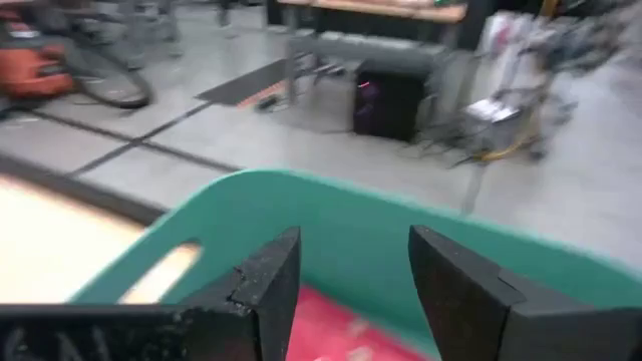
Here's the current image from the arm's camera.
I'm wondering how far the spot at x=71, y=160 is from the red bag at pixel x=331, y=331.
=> About 205 cm, straight-line.
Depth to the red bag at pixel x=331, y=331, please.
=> Its depth is about 24 cm.
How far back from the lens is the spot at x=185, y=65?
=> Roughly 320 cm from the viewpoint.
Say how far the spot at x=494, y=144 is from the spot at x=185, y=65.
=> Best guess: 285 cm.
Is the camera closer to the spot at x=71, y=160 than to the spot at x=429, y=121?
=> yes
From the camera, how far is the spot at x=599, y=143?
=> Its depth is about 244 cm.
